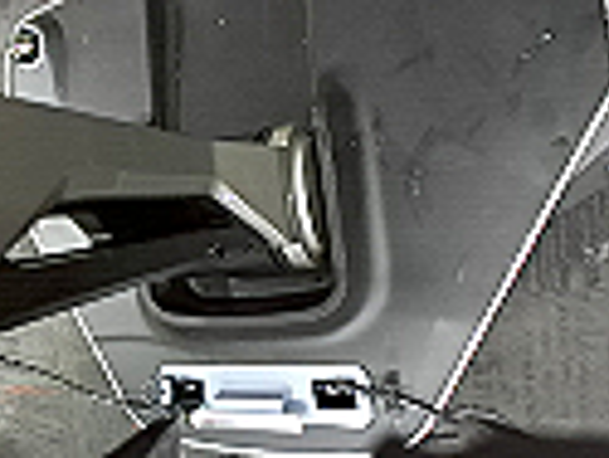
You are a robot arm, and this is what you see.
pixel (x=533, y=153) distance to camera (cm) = 36.3
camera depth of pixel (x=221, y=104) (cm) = 47.3
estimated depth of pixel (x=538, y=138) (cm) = 36.3
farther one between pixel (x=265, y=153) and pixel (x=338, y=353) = pixel (x=338, y=353)
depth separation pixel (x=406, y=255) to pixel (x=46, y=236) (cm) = 11.2
